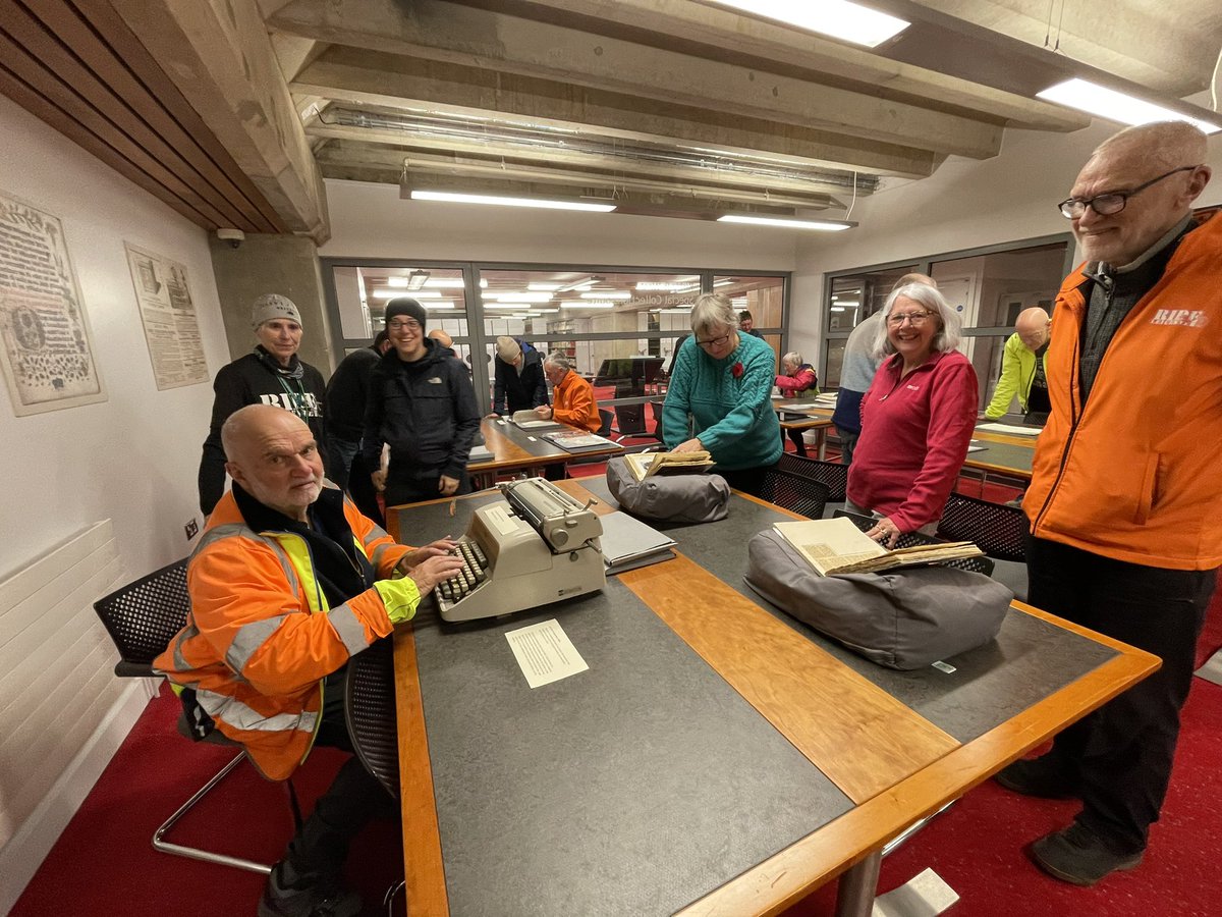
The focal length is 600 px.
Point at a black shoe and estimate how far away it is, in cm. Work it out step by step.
Pixel: (1079, 856)
Edges: (1032, 850), (1139, 862)
Apparent size = √((1139 − 1032)² + (862 − 850)²) = 108 px
Actual size ≈ 23.8 cm
Distance from the camera = focal length × actual size ÷ apparent size = 600 × 23.8 ÷ 108 = 132.2 cm
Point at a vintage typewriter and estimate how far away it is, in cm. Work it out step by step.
Pixel: (524, 554)
Edges: (438, 604), (594, 514)
Apparent size = √((594 − 438)² + (604 − 514)²) = 180 px
Actual size ≈ 37.1 cm
Distance from the camera = focal length × actual size ÷ apparent size = 600 × 37.1 ÷ 180 = 123.7 cm
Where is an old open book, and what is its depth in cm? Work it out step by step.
Pixel: (861, 548)
Edges: (777, 531), (983, 552)
Apparent size = √((983 − 777)² + (552 − 531)²) = 207 px
Actual size ≈ 41.4 cm
Distance from the camera = focal length × actual size ÷ apparent size = 600 × 41.4 ÷ 207 = 120.0 cm
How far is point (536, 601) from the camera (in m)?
1.241
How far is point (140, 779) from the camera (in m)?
1.725
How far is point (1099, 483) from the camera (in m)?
1.161
